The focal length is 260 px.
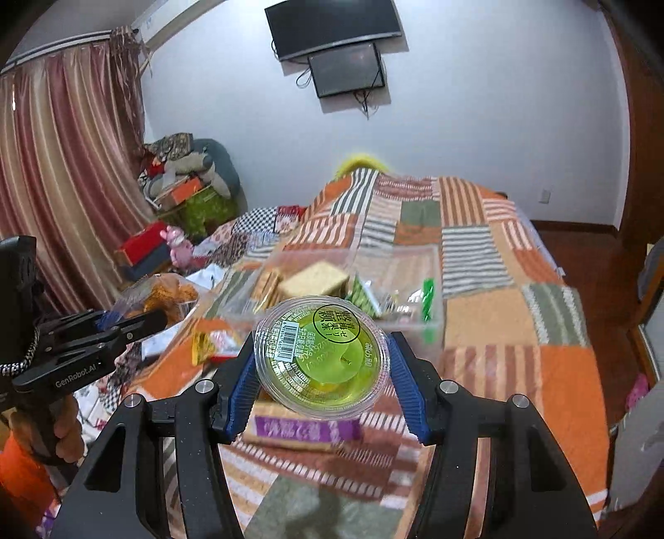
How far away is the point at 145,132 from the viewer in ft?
5.144

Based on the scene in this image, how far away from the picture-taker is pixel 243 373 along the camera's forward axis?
0.286 ft

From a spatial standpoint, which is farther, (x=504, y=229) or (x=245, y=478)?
(x=504, y=229)

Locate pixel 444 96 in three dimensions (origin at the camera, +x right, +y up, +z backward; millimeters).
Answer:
(675, 1008, -1068)

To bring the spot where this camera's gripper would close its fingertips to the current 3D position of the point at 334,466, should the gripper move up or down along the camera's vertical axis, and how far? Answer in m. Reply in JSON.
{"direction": "down", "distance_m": 0.128}

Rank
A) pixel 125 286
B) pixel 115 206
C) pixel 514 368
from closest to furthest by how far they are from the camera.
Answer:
1. pixel 514 368
2. pixel 125 286
3. pixel 115 206

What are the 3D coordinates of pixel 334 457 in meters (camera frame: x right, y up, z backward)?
(0.009, -0.161, -0.185)

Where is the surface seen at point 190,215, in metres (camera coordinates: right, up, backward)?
(-0.866, 0.385, -1.470)

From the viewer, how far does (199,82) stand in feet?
4.298

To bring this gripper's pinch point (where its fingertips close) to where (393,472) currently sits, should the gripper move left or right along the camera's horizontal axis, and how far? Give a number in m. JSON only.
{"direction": "right", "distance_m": 0.056}

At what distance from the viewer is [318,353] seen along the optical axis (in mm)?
107

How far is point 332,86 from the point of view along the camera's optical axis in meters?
1.152

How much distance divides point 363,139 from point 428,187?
887 mm

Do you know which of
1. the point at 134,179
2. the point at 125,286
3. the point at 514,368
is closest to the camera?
the point at 514,368

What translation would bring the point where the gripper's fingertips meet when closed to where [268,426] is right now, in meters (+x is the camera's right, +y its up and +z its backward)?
(-0.052, -0.101, -0.072)

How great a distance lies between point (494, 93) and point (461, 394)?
1664 mm

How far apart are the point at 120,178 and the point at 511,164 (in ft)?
8.649

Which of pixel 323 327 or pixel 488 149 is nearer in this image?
pixel 323 327

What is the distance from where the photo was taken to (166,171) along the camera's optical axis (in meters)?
1.492

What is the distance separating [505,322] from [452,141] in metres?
1.393

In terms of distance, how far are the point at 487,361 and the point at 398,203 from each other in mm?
529

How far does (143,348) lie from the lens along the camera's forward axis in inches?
24.68

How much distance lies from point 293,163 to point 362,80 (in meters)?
0.725

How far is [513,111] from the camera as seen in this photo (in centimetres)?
95.7

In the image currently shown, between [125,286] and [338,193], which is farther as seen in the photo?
[125,286]

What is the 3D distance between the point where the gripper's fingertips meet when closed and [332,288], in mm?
167

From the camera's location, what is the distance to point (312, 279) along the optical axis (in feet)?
1.018
